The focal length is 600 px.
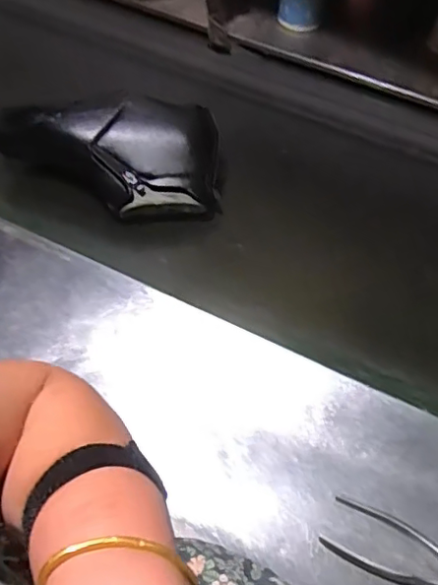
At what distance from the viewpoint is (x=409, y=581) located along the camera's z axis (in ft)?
1.609

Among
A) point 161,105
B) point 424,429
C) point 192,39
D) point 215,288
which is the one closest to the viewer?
point 424,429

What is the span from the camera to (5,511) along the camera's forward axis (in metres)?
0.305

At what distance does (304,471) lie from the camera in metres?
0.554

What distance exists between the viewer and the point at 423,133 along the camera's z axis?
895 millimetres

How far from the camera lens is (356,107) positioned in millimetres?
912

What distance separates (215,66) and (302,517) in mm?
706

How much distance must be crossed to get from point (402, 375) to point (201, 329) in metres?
0.230

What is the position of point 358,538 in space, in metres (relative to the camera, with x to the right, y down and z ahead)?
(0.127, 0.224, 0.515)

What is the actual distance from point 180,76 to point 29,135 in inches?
10.87

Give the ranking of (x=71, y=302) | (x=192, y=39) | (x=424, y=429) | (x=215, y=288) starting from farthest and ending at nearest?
(x=192, y=39) → (x=215, y=288) → (x=71, y=302) → (x=424, y=429)

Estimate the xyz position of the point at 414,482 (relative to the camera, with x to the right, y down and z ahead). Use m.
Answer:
(0.188, 0.183, 0.549)

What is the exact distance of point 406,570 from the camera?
19.47 inches

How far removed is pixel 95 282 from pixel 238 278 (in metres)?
0.169

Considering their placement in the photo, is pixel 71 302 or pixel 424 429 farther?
pixel 71 302

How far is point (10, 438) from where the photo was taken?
31.4cm

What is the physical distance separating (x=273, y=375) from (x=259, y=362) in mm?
20

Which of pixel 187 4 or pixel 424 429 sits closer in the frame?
pixel 424 429

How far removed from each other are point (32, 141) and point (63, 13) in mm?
348

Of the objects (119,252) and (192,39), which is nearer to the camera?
(119,252)

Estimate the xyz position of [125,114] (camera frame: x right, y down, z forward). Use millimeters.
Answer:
(-113, -210, 755)

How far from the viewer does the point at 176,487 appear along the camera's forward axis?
1.826 feet

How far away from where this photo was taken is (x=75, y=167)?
841mm
